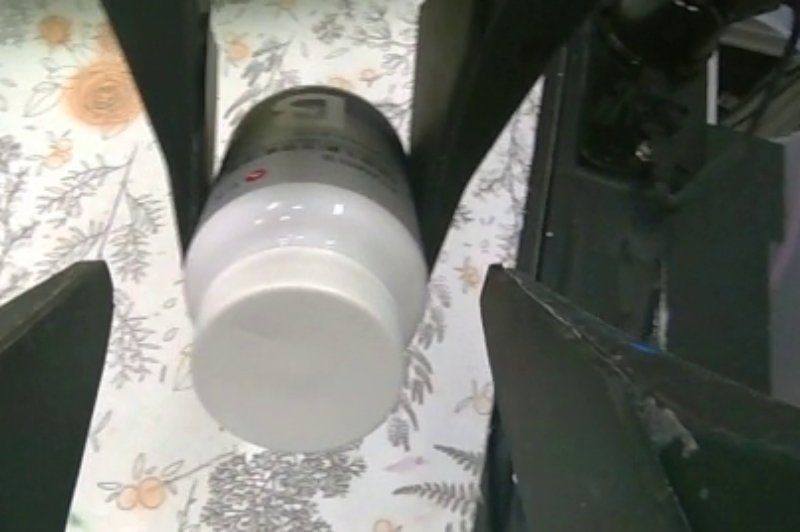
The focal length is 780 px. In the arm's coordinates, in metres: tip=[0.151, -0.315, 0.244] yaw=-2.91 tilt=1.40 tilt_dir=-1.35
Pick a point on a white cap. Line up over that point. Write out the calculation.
White cap: pixel (300, 360)
Where the gripper would land: (296, 283)
Gap right in the image ~ 0.000 m
Gap up in the image ~ -0.016 m
Image right, in the arm's axes = (cos(yaw), sin(yaw)) = (cos(-2.91), sin(-2.91)) = (-0.973, -0.230)
Image up, in the arm's axes = (-sin(yaw), cos(yaw)) = (0.230, -0.973)
Move = gap right * image right + gap up * image up = 0.000 * (-0.973, -0.230) + (-0.016) * (0.230, -0.973) = (-0.004, 0.016) m
Goal = tip + move = (0.151, -0.315) + (-0.004, 0.016) = (0.147, -0.299) m
Length of the move = sqrt((-0.004)**2 + 0.016**2) = 0.016 m
Lined up already (within 0.02 m)? 0.016 < 0.02, so yes
